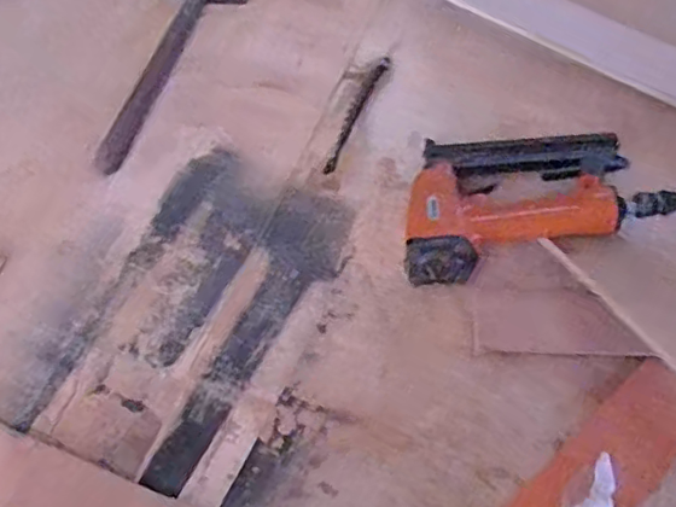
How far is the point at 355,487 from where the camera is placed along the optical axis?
561 millimetres

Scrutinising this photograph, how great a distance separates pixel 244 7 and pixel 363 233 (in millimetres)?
341

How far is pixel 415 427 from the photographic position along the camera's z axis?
57.6 centimetres

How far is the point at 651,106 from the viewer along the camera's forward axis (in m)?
0.671

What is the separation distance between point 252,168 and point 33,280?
0.240 meters

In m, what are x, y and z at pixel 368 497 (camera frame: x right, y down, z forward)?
(0.025, 0.201, 0.557)

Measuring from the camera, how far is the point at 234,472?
585mm

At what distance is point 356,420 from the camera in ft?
1.927

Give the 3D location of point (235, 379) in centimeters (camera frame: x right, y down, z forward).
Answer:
(-9.2, 11.5, 62.0)

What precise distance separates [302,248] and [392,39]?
29.1 cm

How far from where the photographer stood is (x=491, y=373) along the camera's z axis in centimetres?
59.6

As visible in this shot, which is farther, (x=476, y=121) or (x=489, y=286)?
(x=476, y=121)

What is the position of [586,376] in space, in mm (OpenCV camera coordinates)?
(219, 108, 590)

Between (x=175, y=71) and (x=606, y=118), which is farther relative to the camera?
(x=175, y=71)

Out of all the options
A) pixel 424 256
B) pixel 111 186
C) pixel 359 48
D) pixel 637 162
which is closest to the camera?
pixel 424 256

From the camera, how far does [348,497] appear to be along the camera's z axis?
558 millimetres

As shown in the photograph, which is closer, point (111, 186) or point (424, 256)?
point (424, 256)

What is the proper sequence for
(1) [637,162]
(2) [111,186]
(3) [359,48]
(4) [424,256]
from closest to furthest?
(4) [424,256] → (1) [637,162] → (2) [111,186] → (3) [359,48]

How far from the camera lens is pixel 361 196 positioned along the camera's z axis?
0.701 metres

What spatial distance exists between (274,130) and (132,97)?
0.163 m

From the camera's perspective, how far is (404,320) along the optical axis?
62.7 centimetres

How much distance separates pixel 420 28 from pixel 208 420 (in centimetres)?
50.1

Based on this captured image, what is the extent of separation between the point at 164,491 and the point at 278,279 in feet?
0.703
